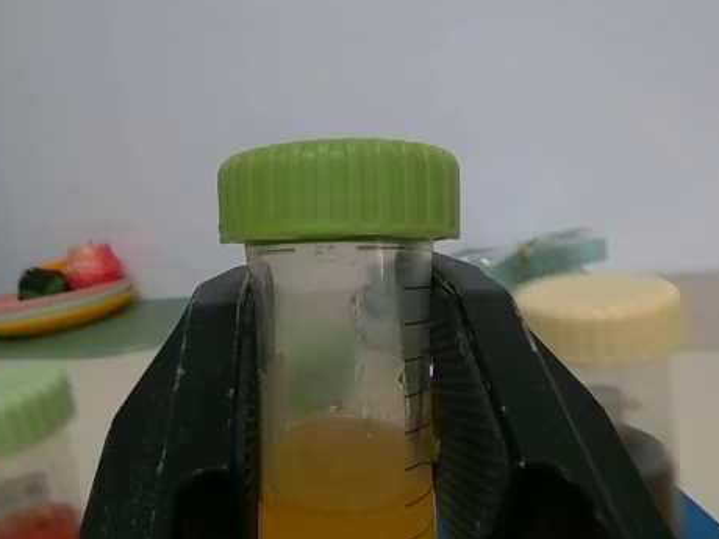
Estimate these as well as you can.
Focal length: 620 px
Operator: How long is the green cap at (319, 189) at its longest point?
A. 2.1 inches B. 0.9 inches C. 1.3 inches D. 0.6 inches
Robot: C. 1.3 inches
Operator: Would you mind estimating how wide the green cap at (319, 189) is?
A. 1.0 inches B. 0.5 inches
Robot: B. 0.5 inches
Operator: Depth reading at the green cap at (319, 189)?
A. 3.1 inches B. 1.9 inches
Robot: A. 3.1 inches
